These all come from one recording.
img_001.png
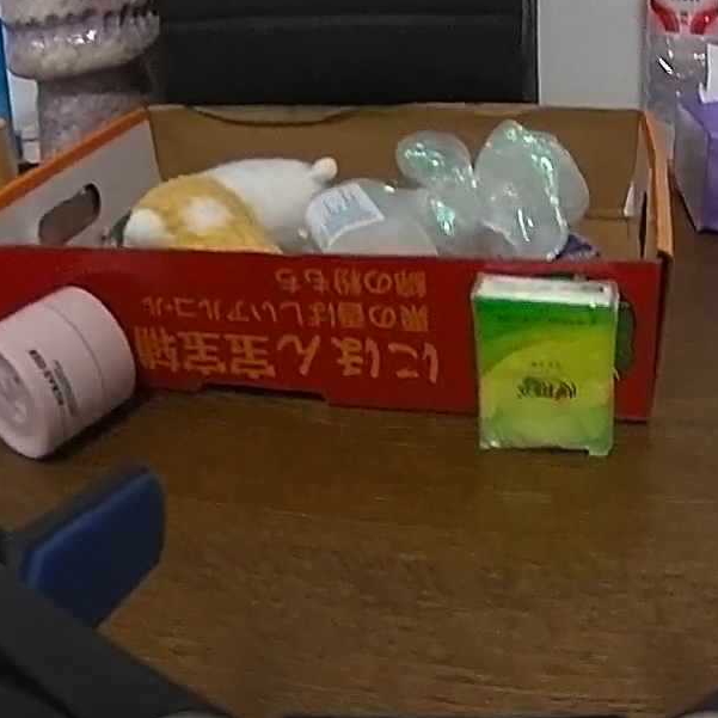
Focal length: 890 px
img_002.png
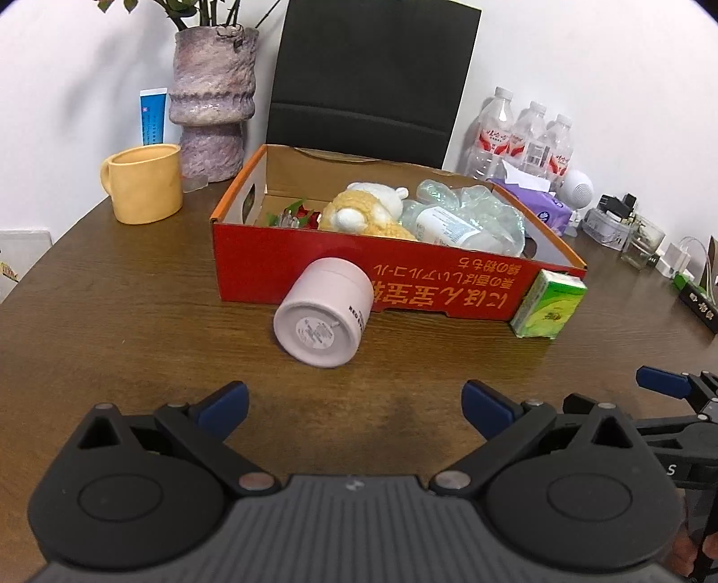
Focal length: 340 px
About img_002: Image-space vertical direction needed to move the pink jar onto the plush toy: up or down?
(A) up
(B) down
A

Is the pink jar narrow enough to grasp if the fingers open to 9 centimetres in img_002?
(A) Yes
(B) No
A

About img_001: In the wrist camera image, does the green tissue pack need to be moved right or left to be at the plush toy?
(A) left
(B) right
A

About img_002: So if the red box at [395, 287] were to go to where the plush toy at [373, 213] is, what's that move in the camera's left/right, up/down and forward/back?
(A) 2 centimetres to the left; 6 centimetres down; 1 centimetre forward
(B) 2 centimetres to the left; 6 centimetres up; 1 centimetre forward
B

